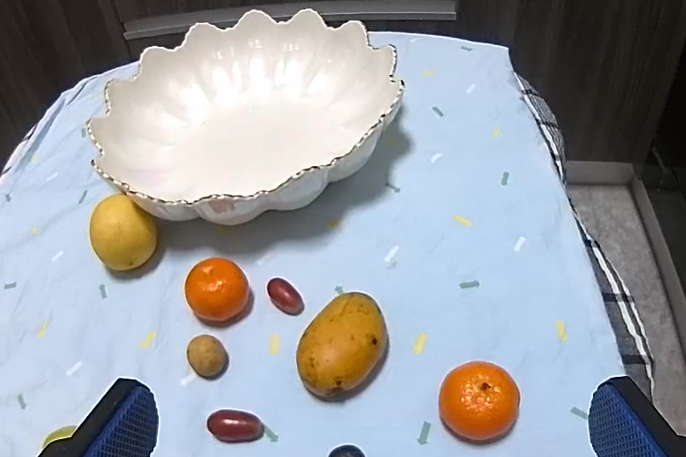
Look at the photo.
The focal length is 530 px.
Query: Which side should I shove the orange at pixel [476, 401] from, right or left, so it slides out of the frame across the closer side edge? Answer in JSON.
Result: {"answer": "left"}
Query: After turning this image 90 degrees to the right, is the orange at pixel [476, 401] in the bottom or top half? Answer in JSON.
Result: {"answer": "bottom"}
